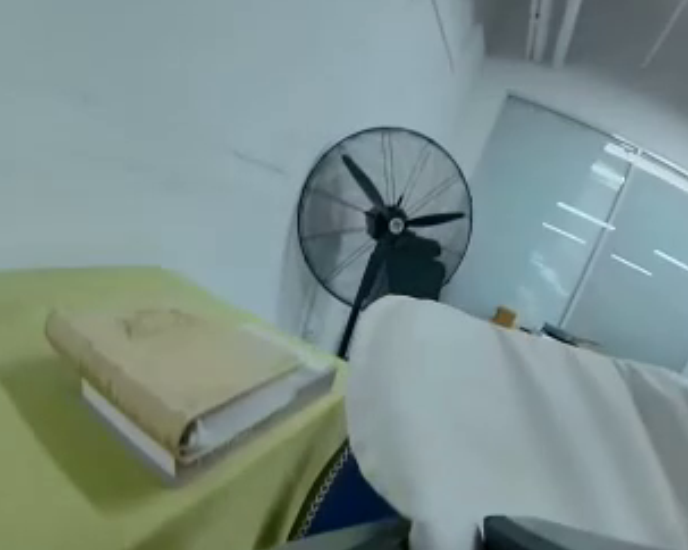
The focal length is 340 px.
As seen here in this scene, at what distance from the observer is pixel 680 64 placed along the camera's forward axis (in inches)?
73.67

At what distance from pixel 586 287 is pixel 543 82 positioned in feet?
5.832

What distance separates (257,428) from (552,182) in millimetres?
2841

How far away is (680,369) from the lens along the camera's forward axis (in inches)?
71.84

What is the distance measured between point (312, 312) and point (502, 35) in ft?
9.380

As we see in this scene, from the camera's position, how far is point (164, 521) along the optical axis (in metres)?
0.235

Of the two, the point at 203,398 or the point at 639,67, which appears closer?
the point at 203,398

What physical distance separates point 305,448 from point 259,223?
0.982 meters

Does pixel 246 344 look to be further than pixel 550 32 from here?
No

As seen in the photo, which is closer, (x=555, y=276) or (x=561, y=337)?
(x=561, y=337)

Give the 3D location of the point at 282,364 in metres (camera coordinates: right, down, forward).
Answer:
(-0.067, 0.093, 0.366)

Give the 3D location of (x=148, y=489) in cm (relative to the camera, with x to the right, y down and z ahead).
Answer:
(-17.9, 17.0, 25.6)

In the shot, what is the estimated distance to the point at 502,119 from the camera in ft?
8.526

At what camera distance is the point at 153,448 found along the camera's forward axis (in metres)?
0.258

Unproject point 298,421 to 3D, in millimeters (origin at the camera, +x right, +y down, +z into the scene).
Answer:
(-64, 182, 419)

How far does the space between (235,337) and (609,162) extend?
3009mm

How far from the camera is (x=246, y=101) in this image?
1023mm

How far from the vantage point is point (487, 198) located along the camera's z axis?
104.24 inches

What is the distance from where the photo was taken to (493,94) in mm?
2623

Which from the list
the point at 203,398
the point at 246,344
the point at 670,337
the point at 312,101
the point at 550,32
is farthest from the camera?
the point at 550,32

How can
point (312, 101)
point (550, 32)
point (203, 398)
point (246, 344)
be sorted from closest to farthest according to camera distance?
point (203, 398)
point (246, 344)
point (312, 101)
point (550, 32)

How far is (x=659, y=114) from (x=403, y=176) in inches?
96.45

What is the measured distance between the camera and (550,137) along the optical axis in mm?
2423
